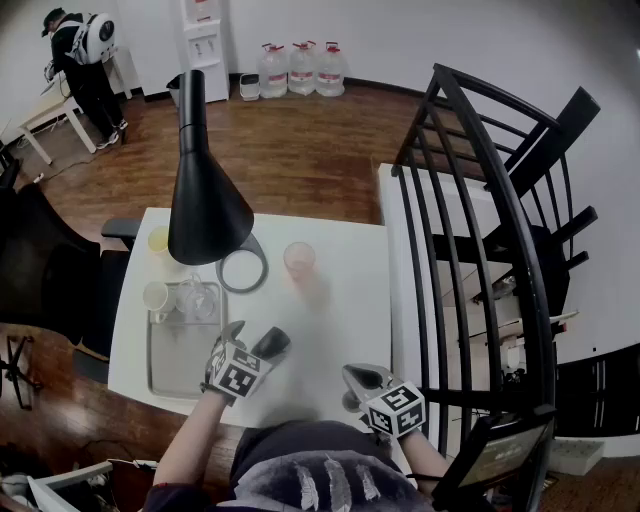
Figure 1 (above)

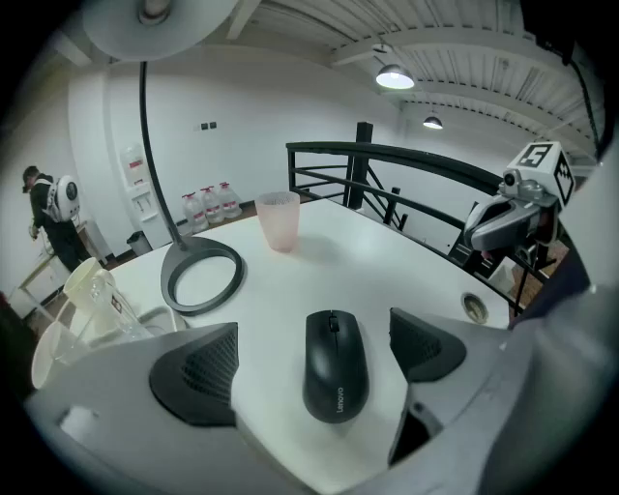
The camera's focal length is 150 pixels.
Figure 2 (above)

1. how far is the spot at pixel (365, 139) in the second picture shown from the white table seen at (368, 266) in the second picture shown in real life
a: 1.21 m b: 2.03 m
b
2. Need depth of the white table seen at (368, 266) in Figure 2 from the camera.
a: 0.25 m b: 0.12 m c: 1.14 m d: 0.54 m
a
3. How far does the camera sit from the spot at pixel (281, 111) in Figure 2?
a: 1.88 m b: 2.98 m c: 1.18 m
a
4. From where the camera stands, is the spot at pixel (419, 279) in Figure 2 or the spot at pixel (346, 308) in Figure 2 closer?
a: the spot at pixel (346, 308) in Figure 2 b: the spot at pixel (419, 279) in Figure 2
a
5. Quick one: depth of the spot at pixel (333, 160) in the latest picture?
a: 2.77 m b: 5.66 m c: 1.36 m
a
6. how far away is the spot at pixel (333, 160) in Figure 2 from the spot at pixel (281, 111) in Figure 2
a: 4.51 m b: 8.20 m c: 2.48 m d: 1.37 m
d
